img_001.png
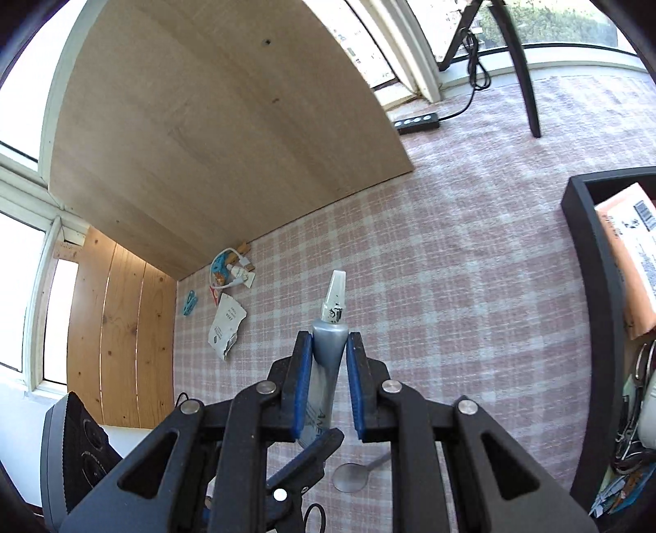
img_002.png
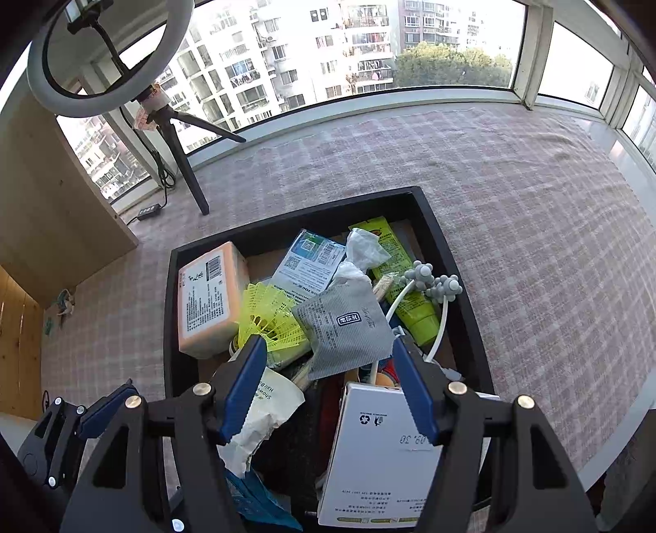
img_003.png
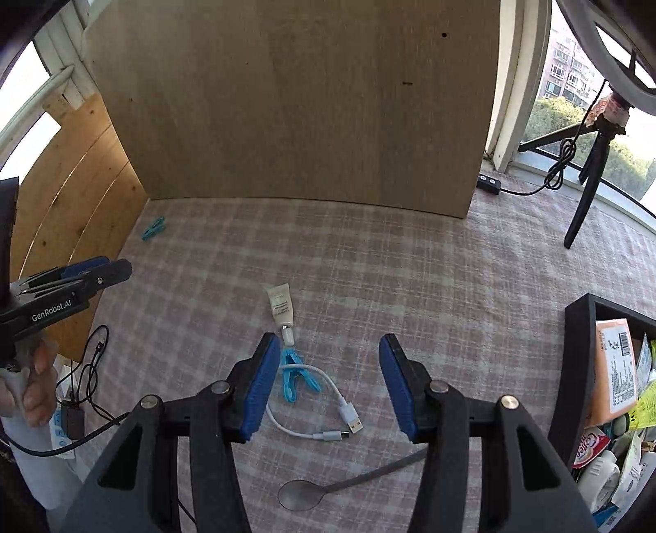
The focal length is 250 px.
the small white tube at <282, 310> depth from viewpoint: 0.25 m
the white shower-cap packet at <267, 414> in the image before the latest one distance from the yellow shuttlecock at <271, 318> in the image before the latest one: 0.08 m
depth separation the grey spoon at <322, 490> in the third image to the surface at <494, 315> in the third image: 0.05 m
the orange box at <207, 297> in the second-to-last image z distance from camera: 0.23 m
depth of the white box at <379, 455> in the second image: 0.13 m
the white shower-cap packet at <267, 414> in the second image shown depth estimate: 0.15 m
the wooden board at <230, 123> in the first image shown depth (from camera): 0.21 m
